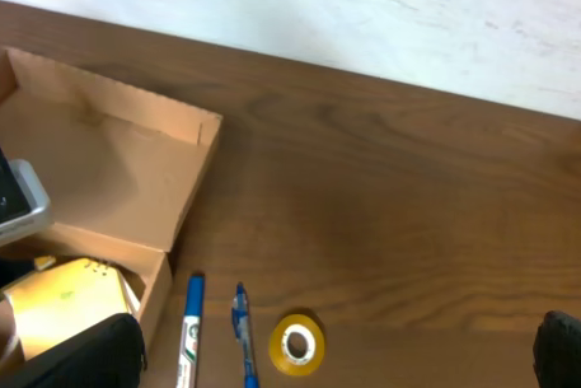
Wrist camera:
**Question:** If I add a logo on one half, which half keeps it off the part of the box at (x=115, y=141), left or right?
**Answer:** right

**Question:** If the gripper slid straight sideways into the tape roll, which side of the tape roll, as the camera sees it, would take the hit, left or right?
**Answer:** right

